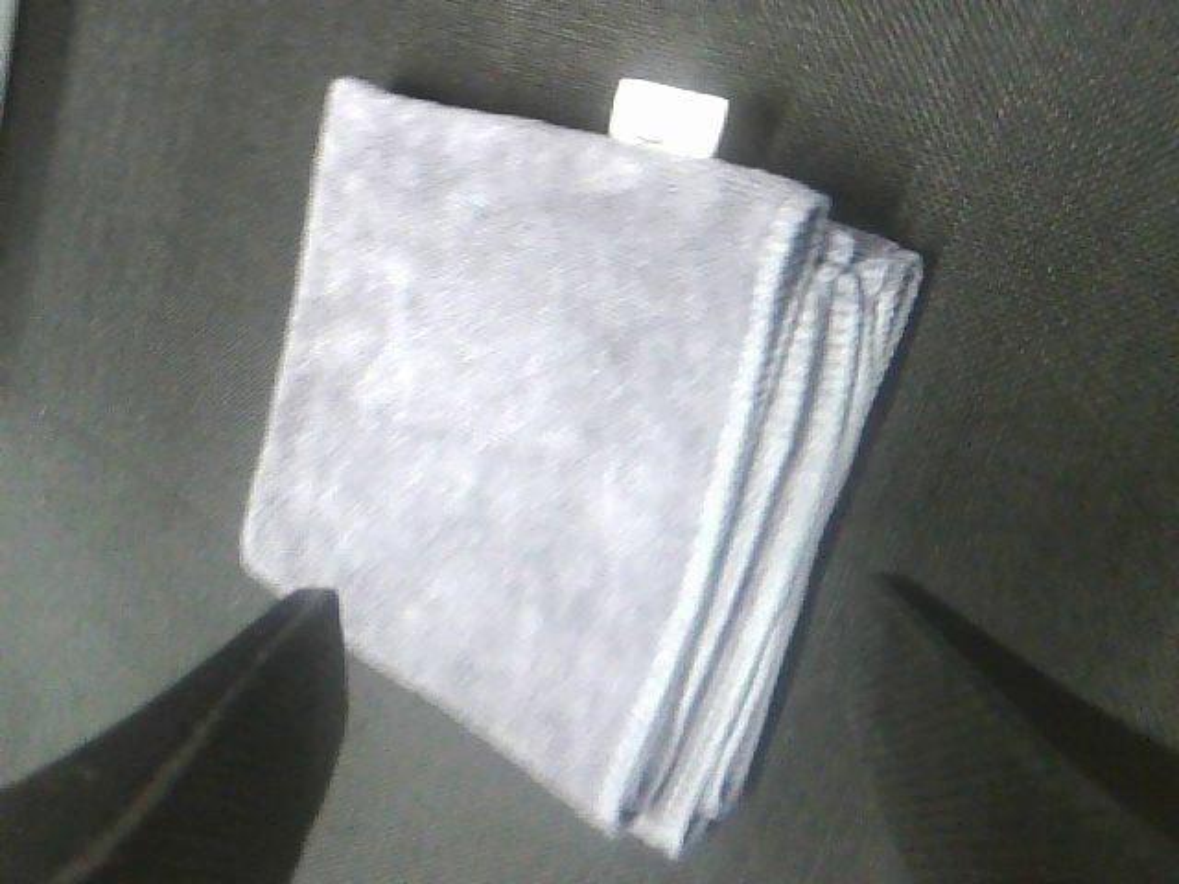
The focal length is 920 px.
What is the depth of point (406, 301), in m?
0.26
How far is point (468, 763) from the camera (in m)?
0.28
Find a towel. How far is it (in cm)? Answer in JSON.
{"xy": [583, 367], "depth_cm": 22.6}
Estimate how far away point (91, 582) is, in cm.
38.5
